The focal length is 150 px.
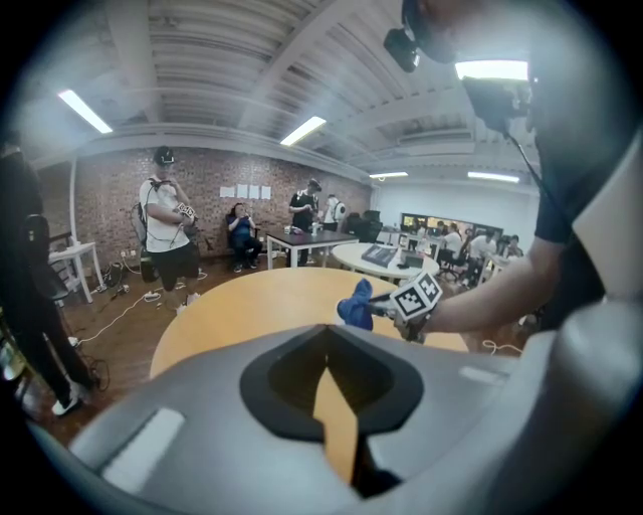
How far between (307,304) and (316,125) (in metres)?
2.208

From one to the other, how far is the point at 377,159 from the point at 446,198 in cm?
245.7

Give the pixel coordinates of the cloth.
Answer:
(357, 301)

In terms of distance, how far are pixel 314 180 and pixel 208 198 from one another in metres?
1.986

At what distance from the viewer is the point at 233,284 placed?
638 mm

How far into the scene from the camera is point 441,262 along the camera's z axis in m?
2.750

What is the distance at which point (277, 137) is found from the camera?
2.758 meters

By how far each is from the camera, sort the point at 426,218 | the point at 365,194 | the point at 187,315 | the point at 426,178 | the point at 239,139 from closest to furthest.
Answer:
1. the point at 187,315
2. the point at 239,139
3. the point at 426,178
4. the point at 426,218
5. the point at 365,194

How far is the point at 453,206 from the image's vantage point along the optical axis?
3482 mm

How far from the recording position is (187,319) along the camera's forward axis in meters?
0.377

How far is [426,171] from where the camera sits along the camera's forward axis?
11.519 ft

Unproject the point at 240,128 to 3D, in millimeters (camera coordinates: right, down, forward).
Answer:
(-1399, -2212, 2028)

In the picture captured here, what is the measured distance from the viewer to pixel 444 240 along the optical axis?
250.8 cm

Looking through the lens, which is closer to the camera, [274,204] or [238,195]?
[238,195]

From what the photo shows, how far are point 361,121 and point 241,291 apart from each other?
297.8cm

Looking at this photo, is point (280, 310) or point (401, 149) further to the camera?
point (401, 149)

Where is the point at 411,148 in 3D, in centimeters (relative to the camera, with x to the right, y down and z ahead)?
(183.0, -213.2, 242.5)

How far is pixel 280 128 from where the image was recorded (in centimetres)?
240.7
